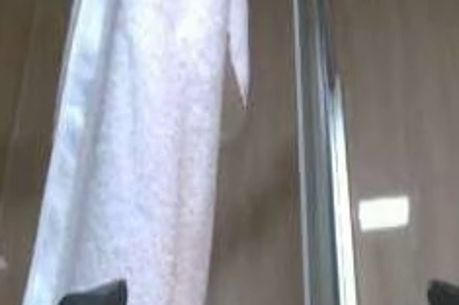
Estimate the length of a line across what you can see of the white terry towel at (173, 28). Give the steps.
True size ≈ 21.0 cm
Opposite edges: (72, 11), (246, 41)
Apparent size = sqrt((246 - 72)^2 + (41 - 11)^2) = 177 px
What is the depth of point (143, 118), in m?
0.58
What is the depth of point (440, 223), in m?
1.42
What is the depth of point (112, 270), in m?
0.51
